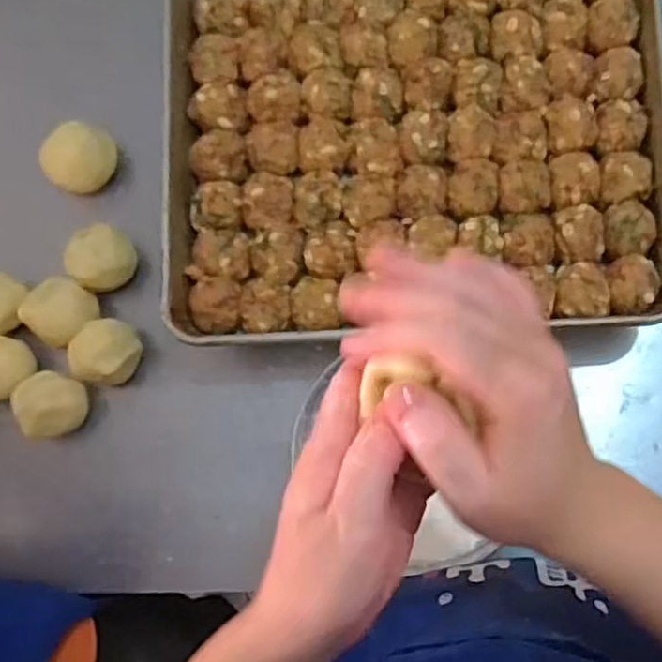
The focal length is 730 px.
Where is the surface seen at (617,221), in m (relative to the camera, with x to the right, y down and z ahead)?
(0.226, -0.083, 0.558)

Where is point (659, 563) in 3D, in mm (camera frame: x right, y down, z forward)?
(153, 107, 309)

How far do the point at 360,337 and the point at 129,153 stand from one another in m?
0.49

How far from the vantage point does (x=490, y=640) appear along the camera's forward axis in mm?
372

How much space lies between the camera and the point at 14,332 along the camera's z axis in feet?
2.17

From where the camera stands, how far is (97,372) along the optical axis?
61.4 centimetres

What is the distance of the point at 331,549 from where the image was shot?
277 millimetres

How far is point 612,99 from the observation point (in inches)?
23.26

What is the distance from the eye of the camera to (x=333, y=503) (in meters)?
0.28

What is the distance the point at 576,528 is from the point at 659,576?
1.99 inches

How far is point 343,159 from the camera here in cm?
62.2

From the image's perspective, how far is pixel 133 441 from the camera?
65.4 cm

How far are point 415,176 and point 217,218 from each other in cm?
16.4

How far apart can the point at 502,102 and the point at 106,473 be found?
46.3cm

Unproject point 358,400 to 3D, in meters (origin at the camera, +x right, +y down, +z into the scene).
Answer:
(0.013, 0.031, 0.304)

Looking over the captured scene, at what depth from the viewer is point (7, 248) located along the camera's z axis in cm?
72.7

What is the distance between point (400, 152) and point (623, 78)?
188 mm

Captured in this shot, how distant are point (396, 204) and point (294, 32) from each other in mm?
175
